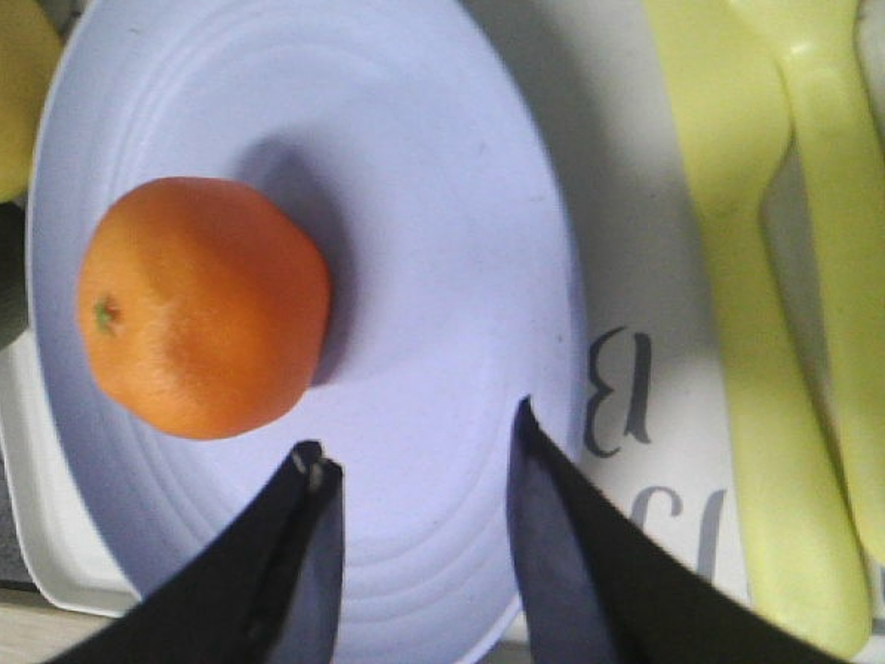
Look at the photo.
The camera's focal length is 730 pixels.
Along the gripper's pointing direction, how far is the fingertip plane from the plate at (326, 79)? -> Looks like 4.9 in.
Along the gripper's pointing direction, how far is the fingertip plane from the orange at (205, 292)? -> Looks like 2.5 in.
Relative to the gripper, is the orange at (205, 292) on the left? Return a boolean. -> True
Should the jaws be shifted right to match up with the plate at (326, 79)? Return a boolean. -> False
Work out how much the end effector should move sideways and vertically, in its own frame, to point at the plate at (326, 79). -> It's 1.1 in left and 2.1 in up.
